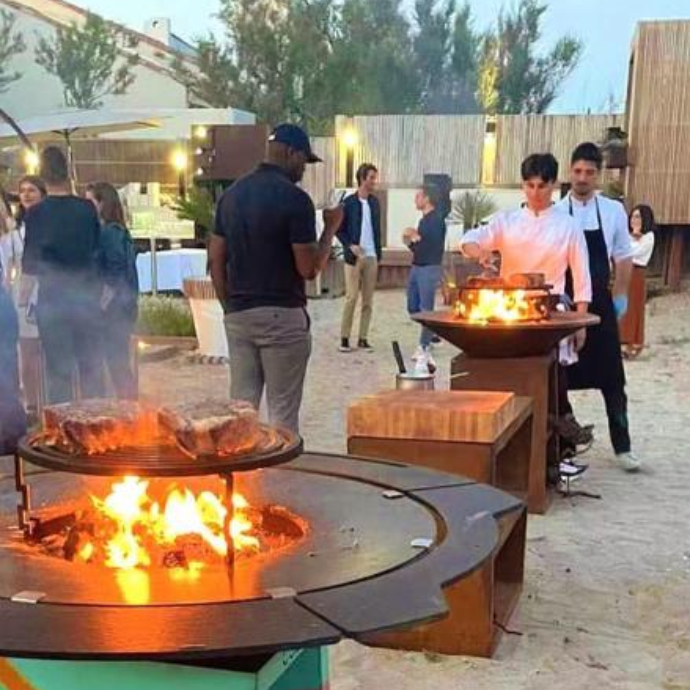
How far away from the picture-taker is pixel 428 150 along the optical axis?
1853cm

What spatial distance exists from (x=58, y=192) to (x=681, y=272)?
11175 millimetres

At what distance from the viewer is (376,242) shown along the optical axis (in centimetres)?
1023

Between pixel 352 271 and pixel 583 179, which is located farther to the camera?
pixel 352 271

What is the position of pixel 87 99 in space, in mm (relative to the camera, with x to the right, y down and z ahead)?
(-7124, -6777, 26879)

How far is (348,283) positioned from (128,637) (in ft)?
29.1

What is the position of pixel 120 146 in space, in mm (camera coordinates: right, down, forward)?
(-4777, -4210, 20677)

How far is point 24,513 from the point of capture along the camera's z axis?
205 cm

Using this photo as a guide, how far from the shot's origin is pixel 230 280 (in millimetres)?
4389

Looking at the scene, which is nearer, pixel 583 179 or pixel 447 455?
pixel 447 455

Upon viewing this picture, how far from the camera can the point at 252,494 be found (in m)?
2.32

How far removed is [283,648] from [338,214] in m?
2.74

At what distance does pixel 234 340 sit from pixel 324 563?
2627 mm

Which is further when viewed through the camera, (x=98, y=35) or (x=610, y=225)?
(x=98, y=35)

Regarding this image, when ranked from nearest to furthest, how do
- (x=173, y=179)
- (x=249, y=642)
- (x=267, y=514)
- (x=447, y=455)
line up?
(x=249, y=642)
(x=267, y=514)
(x=447, y=455)
(x=173, y=179)

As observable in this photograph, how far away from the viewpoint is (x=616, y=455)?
581 cm

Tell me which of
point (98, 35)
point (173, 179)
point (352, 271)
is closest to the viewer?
point (352, 271)

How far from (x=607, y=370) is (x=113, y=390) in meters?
2.95

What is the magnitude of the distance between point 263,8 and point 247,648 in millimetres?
27522

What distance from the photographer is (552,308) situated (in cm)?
489

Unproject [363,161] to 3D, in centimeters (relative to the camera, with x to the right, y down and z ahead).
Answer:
(36, -356, 1882)

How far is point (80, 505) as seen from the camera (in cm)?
224

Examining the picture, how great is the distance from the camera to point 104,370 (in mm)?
5909
